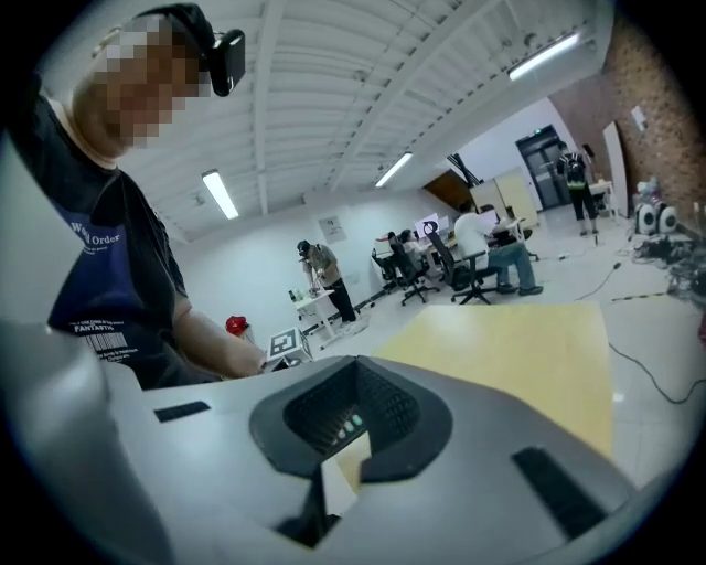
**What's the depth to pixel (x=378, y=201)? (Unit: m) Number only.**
3.972

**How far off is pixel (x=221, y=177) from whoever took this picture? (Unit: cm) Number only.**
162.8

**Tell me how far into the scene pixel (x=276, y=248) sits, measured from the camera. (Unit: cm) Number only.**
298.6

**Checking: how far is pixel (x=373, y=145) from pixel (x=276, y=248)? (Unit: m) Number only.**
2.592

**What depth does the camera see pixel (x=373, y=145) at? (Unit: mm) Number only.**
2428

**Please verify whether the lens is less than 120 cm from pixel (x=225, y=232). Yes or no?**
no

